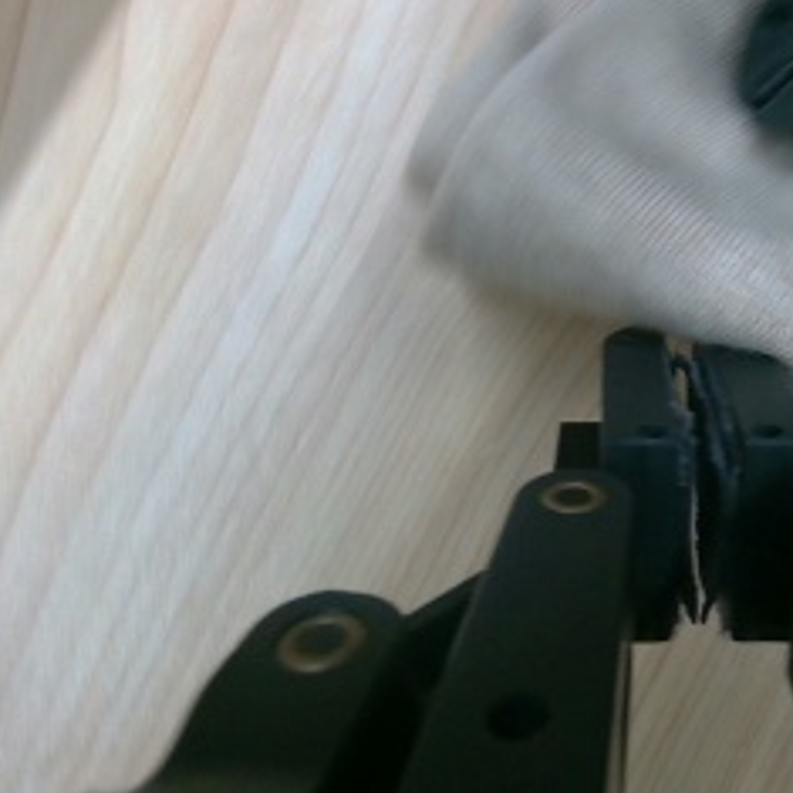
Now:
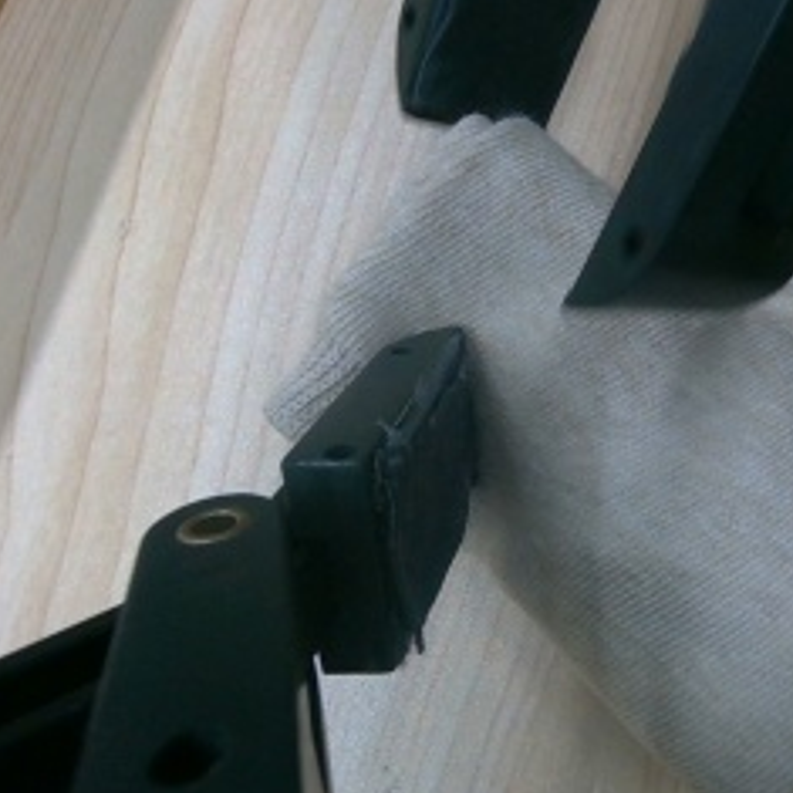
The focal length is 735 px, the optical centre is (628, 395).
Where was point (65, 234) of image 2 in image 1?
out of view
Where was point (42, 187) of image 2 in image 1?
out of view
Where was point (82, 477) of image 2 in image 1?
[202, 81]
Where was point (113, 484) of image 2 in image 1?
[236, 98]
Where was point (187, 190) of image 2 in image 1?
out of view
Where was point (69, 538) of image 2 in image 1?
[181, 140]
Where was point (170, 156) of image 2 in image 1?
out of view
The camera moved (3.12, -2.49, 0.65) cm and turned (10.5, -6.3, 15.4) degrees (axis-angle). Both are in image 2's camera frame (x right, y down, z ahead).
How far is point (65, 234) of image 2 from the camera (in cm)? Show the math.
Match in image 1: out of view, so can't triangulate
Estimated depth ~ 14.2 cm
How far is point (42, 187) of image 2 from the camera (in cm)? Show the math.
Match in image 1: out of view, so can't triangulate
Estimated depth ~ 14.6 cm
